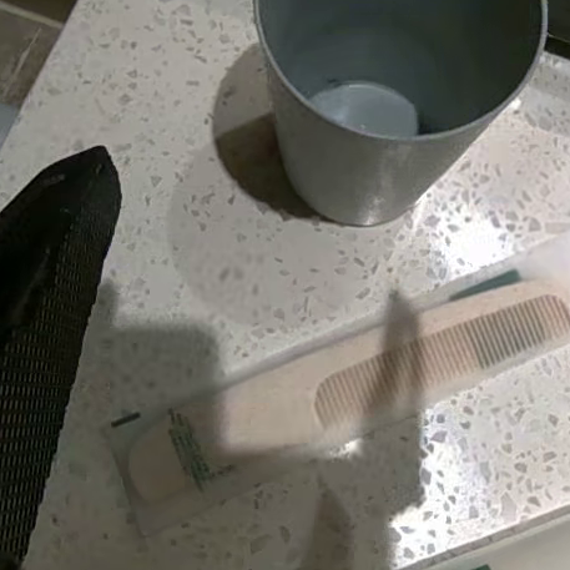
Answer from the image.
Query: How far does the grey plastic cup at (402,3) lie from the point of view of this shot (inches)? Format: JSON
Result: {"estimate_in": 10.5}
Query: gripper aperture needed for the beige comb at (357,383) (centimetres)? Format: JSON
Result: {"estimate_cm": 3.2}
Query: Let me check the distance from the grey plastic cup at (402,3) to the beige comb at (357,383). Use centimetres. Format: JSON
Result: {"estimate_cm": 13.2}
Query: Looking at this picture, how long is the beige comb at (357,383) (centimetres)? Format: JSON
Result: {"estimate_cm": 16.8}
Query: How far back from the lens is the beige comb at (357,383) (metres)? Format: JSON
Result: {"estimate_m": 0.290}
